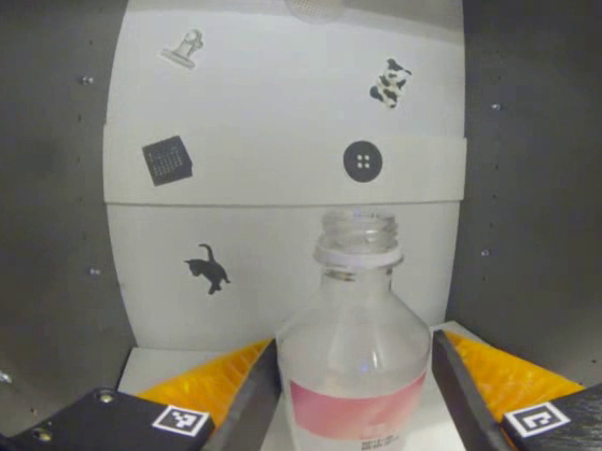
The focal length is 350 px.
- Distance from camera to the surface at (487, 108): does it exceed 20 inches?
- nope
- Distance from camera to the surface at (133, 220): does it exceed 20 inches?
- nope
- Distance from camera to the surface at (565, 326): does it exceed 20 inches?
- nope
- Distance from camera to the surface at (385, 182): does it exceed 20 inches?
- nope
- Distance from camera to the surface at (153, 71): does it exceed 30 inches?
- nope
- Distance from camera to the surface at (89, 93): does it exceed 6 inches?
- yep
